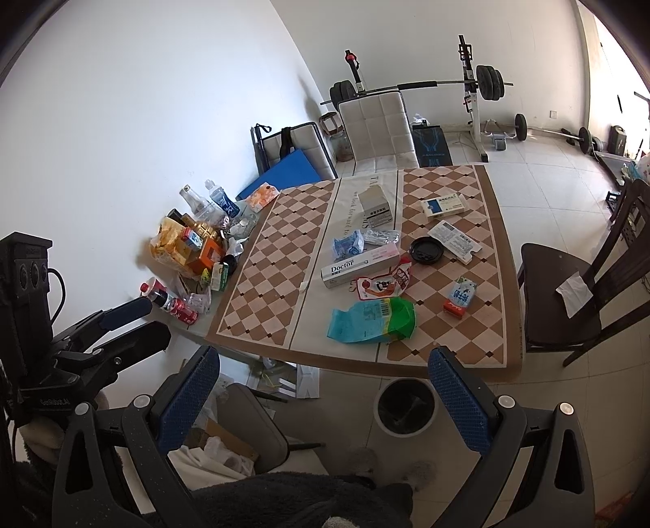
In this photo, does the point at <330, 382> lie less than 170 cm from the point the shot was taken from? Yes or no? Yes.
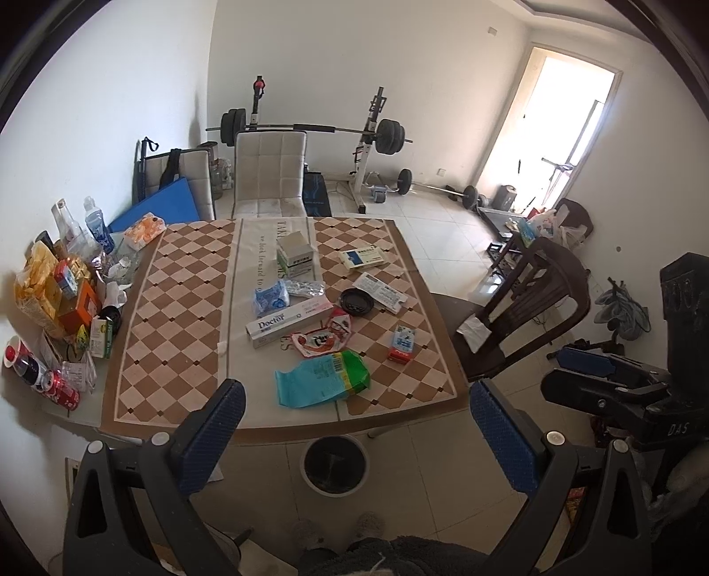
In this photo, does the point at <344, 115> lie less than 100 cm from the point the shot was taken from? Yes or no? No.
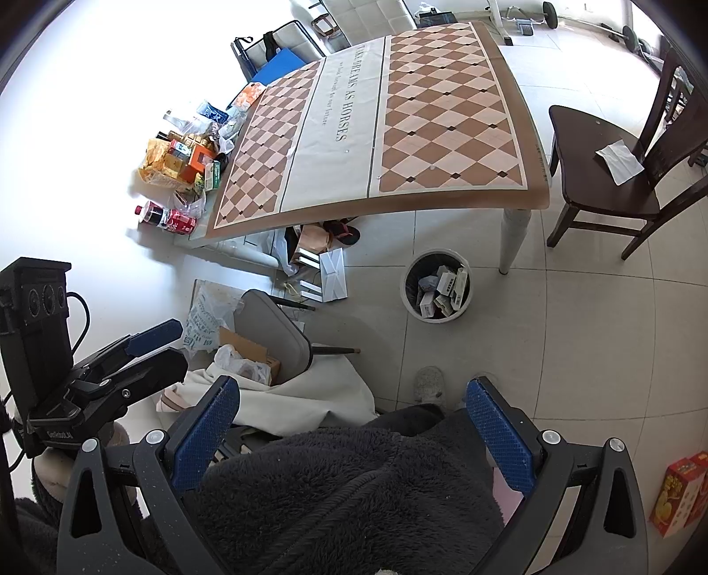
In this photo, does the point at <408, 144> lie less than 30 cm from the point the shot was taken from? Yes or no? No.
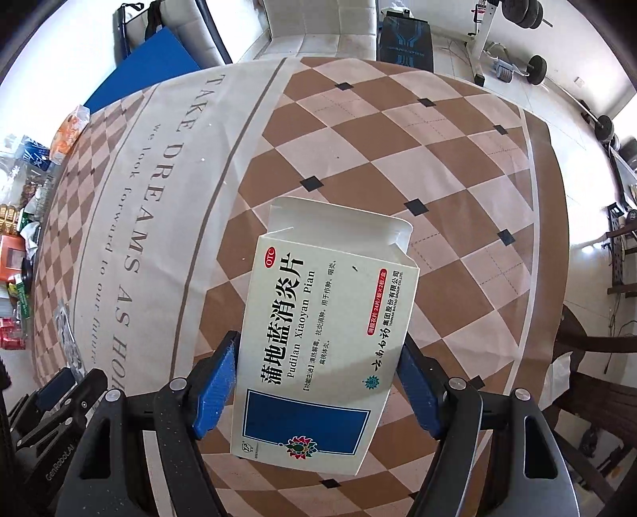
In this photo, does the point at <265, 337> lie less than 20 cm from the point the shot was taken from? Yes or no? Yes.
